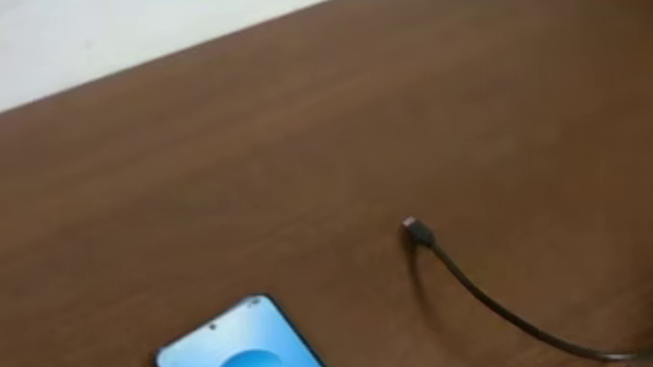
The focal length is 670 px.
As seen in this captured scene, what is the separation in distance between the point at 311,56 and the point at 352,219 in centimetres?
18.9

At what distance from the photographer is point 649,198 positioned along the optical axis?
0.446 metres

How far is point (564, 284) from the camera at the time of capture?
1.311 ft

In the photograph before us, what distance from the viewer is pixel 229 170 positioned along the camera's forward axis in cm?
47.5

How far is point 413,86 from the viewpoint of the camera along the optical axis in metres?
0.539

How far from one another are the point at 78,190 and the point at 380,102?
0.236 metres

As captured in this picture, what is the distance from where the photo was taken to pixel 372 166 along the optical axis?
475mm

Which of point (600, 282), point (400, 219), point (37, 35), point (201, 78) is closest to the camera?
point (600, 282)

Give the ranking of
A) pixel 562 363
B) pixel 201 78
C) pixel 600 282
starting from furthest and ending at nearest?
pixel 201 78 → pixel 600 282 → pixel 562 363

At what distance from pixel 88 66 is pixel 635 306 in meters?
0.443

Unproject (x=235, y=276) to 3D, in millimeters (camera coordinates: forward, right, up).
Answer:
(410, -56, -57)

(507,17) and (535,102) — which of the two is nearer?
(535,102)

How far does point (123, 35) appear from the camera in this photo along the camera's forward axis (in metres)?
0.545

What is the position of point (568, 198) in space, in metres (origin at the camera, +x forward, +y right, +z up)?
(0.448, 0.162, -0.010)

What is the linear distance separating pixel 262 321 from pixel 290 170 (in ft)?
0.430

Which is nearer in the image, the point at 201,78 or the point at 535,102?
the point at 535,102

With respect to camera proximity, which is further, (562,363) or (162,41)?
(162,41)

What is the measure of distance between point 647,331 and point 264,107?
310 mm

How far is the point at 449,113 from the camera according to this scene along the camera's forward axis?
513 millimetres

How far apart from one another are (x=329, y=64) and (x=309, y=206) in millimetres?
164

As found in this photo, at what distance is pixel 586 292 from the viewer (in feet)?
1.294

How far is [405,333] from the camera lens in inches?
14.88

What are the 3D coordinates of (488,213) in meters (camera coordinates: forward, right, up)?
(0.441, 0.107, -0.019)
